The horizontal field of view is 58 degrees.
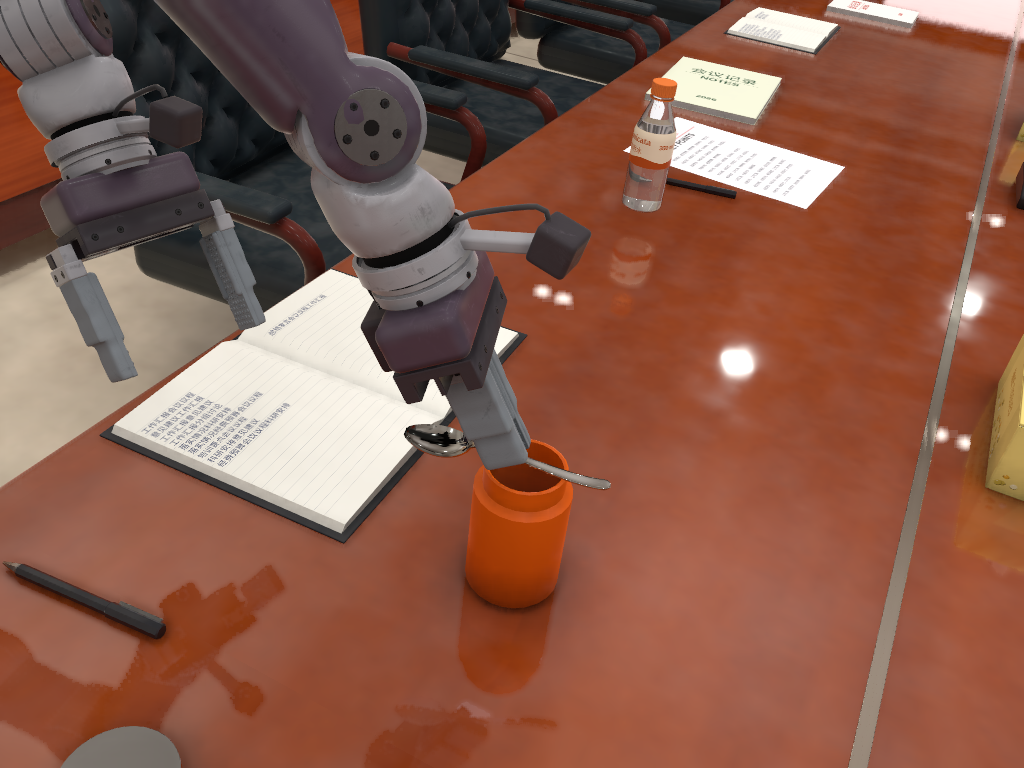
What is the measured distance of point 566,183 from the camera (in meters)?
1.314

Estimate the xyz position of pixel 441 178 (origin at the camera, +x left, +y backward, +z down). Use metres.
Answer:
(0.239, -3.099, -0.696)

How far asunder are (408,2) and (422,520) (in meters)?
1.671

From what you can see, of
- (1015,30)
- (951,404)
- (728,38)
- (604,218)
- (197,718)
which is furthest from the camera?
(1015,30)

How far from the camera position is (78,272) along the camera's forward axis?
0.602m

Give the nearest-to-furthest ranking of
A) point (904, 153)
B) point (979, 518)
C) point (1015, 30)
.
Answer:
1. point (979, 518)
2. point (904, 153)
3. point (1015, 30)

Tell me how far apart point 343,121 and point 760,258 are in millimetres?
845

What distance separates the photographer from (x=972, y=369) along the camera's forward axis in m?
1.018

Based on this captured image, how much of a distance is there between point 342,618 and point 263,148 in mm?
1405

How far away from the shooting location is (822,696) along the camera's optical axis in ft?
2.127

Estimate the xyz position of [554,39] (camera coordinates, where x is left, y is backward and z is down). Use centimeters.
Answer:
(-13.2, -283.2, -106.6)

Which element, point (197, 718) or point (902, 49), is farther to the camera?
point (902, 49)

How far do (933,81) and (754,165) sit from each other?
2.445 feet

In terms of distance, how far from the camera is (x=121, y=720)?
0.582m

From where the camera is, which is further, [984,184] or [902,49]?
[902,49]

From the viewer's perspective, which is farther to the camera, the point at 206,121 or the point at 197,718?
the point at 206,121

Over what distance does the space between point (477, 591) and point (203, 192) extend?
35.3 cm

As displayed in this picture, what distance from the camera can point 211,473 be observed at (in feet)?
2.503

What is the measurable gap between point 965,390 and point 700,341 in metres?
0.285

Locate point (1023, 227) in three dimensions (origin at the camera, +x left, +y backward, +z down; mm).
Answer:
(-753, -1347, -230)

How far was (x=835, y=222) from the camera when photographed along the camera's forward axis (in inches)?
51.04

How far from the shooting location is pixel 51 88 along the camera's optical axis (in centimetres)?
60.3

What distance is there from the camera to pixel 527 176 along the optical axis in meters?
1.321
